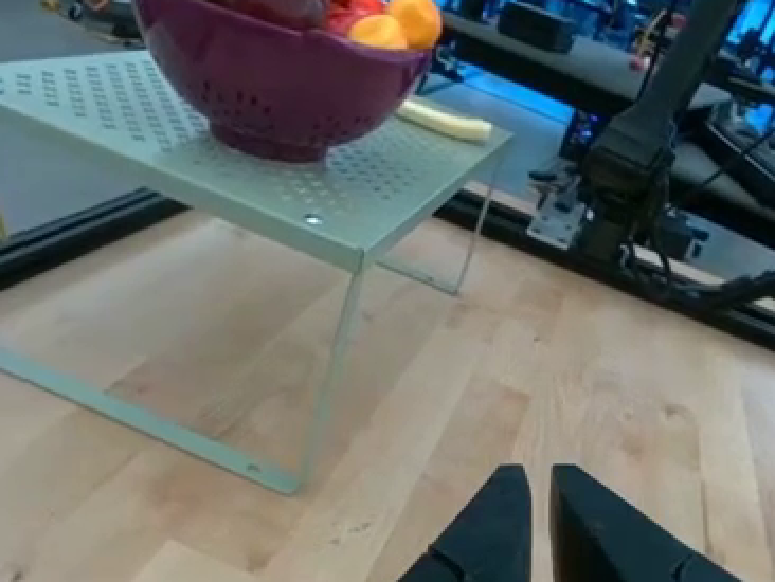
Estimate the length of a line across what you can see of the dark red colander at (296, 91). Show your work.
True size ≈ 11.3 cm
Endpoints: (150, 53), (390, 116)
Size in pixels = √((390 - 150)² + (116 - 53)²) = 248 px
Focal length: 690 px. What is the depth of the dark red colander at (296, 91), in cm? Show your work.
Depth = focal length × true size / size in pixels = 690 × 11.3 / 248 = 31.4 cm
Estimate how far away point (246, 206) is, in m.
0.30
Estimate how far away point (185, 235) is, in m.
0.57
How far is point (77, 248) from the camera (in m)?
0.49
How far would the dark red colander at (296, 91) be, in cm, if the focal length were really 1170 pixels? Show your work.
Depth = focal length × true size / size in pixels = 1170 × 11.3 / 248 = 53.3 cm
